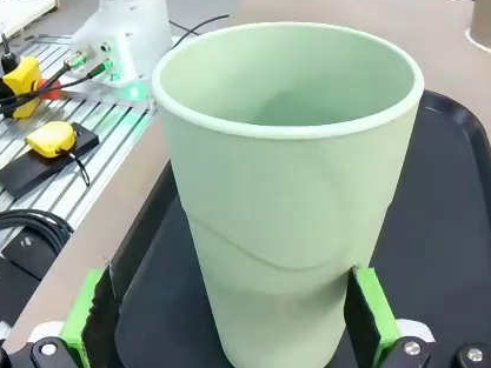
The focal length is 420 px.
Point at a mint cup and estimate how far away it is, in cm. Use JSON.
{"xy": [284, 80], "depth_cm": 15.3}
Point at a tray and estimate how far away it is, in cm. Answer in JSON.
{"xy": [446, 261], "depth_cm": 25.5}
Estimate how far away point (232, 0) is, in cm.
297.8
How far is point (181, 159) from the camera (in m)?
0.121
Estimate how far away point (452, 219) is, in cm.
28.3
